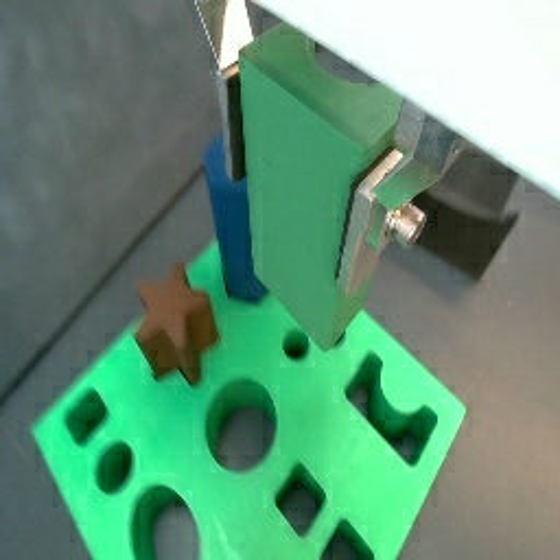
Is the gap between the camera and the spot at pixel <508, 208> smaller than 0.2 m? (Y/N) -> N
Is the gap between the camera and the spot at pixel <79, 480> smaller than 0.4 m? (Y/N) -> Y
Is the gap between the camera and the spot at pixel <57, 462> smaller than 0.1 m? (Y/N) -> N
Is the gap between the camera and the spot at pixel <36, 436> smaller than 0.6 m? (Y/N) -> Y
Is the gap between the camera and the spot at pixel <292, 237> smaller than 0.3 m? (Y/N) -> Y
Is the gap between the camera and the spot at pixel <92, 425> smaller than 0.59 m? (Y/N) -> Y
